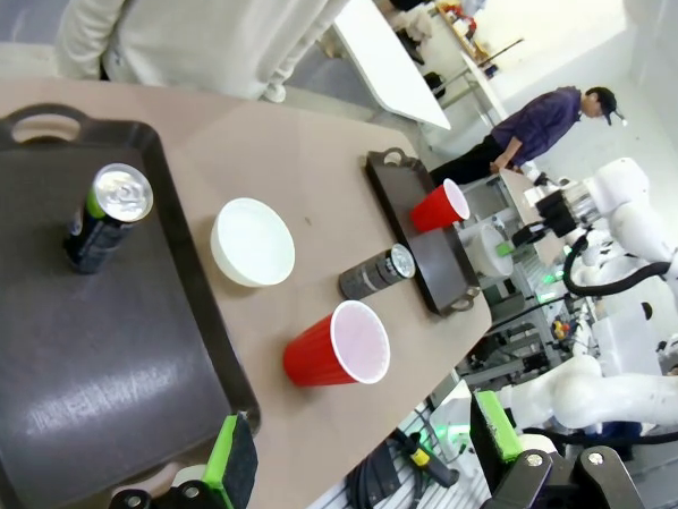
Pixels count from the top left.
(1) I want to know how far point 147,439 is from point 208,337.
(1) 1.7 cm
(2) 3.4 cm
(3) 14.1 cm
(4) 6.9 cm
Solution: 3
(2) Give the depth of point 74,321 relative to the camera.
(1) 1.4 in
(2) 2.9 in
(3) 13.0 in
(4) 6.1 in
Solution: 3
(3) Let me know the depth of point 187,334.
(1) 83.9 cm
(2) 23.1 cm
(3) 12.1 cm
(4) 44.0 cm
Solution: 4
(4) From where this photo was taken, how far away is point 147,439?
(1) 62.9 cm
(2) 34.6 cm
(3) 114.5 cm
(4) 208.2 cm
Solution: 2
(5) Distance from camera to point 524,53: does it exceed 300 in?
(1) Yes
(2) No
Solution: 2
